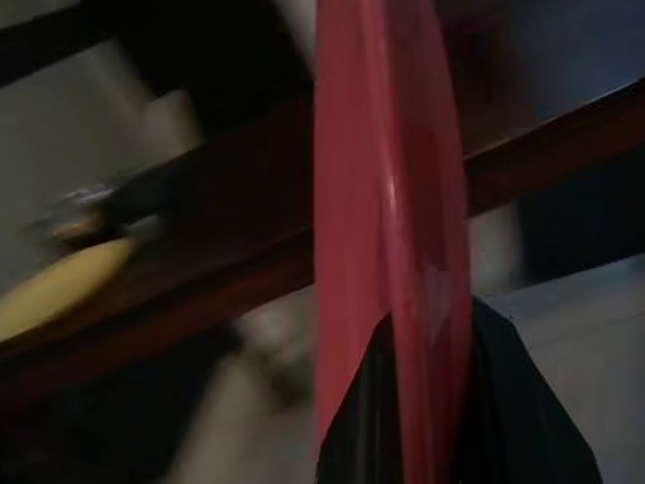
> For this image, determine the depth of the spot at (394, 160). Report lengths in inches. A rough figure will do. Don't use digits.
three inches
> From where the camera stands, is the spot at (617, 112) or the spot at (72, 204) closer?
the spot at (617, 112)
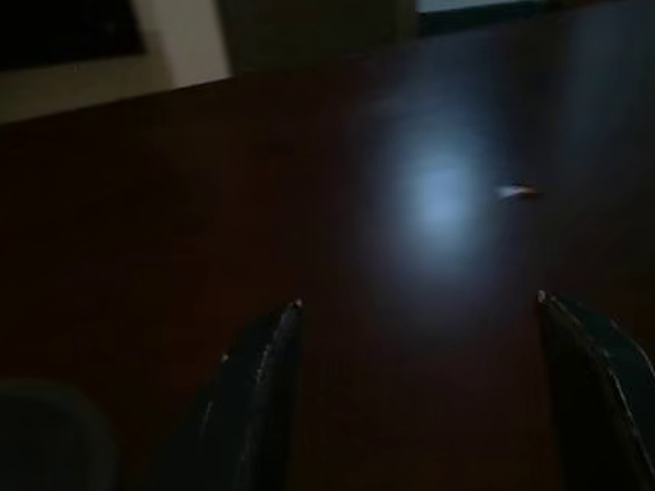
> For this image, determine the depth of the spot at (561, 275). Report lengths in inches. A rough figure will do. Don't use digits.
thirteen inches
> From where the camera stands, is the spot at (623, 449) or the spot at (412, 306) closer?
the spot at (623, 449)
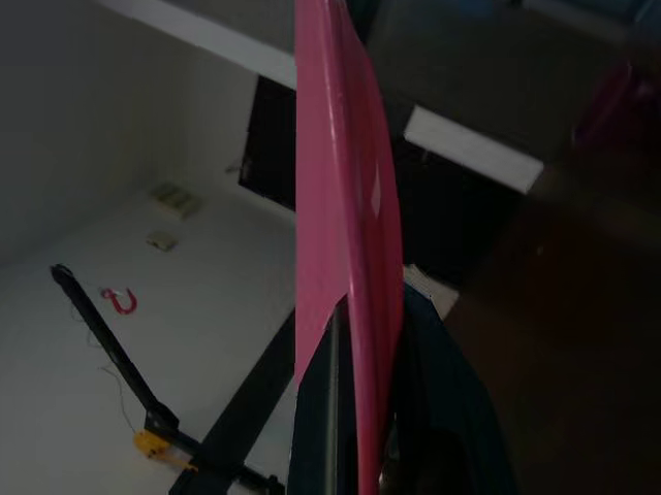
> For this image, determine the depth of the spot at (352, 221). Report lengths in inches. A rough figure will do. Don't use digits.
three inches
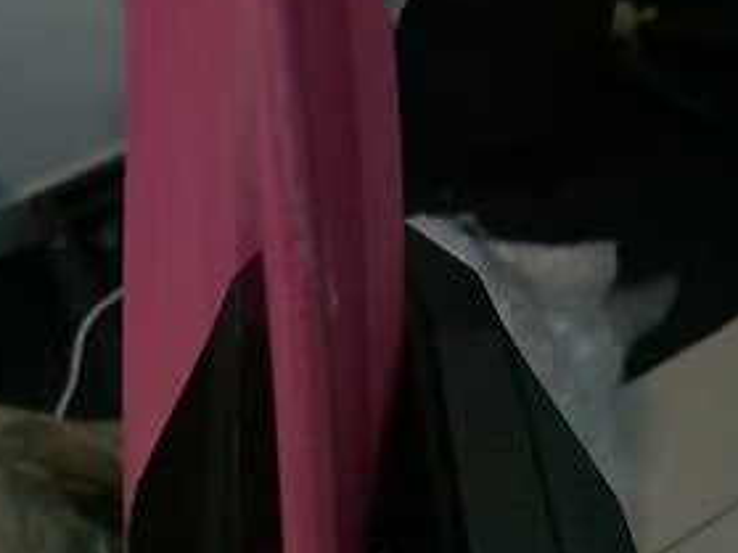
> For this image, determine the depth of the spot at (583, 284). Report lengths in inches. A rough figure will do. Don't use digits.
fifty-one inches
